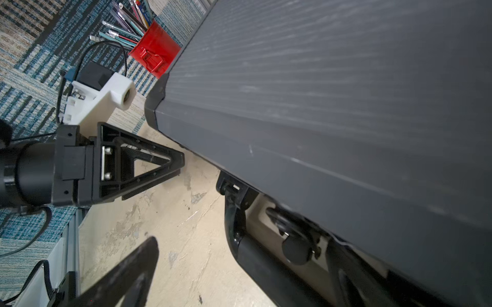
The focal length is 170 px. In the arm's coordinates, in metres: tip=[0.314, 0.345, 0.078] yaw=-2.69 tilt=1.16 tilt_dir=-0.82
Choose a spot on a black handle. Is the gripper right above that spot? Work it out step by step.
Black handle: at (256, 258)
Where the gripper would land: (280, 258)
Gap right in the image ≈ -0.019 m
Gap up in the image ≈ 0.000 m
Image right, in the arm's axes = (cos(yaw), sin(yaw)) = (cos(-2.69), sin(-2.69)) = (-0.900, -0.436)
Image up, in the arm's axes = (-sin(yaw), cos(yaw)) = (0.436, -0.900)
Move = gap right × image right + gap up × image up = -0.019 × (-0.900, -0.436) + 0.000 × (0.436, -0.900) = (0.017, 0.008) m
Goal = tip + move = (0.314, 0.345) + (0.017, 0.008) = (0.331, 0.353) m
Distance to move = √(0.017² + 0.008²) = 0.019 m
Lined up (within 0.02 m)? 0.019 < 0.02, so yes
